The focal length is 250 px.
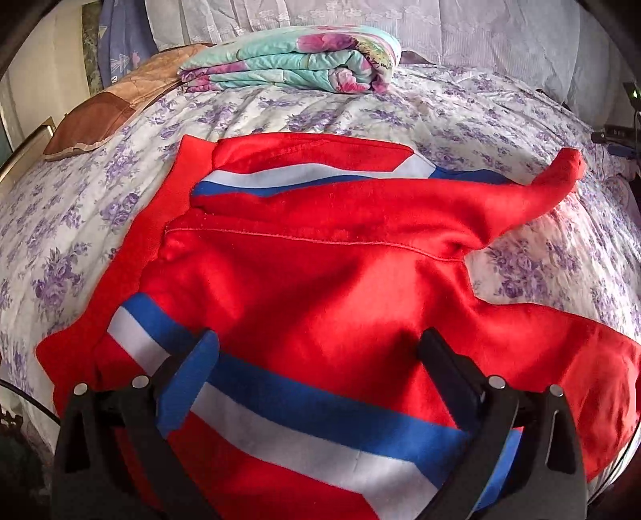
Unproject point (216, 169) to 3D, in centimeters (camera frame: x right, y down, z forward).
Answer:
(-8.4, -7.8, 18.0)

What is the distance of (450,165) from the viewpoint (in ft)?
0.754

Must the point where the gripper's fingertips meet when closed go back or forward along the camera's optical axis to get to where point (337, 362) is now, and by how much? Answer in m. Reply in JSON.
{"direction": "back", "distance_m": 0.031}

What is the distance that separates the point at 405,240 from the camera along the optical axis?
5.07 inches

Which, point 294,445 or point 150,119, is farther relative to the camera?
point 150,119

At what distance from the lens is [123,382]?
8.1 cm

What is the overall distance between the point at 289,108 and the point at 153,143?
0.606ft

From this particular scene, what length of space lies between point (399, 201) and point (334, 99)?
0.839 ft

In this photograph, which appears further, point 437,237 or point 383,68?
point 383,68

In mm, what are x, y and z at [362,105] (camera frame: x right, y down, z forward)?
(57, -208, 271)

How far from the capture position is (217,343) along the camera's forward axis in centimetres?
10.1

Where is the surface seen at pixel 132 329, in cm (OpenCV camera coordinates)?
(-9.4, 3.3, 9.5)

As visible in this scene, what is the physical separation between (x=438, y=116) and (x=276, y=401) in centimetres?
43.5

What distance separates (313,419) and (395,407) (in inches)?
1.41

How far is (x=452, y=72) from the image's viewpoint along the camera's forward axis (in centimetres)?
46.1

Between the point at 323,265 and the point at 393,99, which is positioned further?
the point at 393,99

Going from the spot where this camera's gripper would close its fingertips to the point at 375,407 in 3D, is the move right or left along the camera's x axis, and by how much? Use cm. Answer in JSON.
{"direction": "right", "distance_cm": 2.4}

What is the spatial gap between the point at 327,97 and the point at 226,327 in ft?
1.147

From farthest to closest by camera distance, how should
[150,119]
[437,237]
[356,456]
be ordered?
[150,119]
[437,237]
[356,456]

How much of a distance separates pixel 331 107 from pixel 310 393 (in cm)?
31.3

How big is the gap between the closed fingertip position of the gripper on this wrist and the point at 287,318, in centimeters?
2.9

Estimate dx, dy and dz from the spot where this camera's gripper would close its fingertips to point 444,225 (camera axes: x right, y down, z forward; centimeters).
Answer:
(7.8, -5.9, 0.8)

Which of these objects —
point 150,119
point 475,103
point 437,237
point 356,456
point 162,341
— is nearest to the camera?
point 356,456

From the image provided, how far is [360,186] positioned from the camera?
147mm

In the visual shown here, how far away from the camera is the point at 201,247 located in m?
0.131

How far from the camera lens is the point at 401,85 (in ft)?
1.393

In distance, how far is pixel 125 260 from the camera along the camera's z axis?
0.121 m
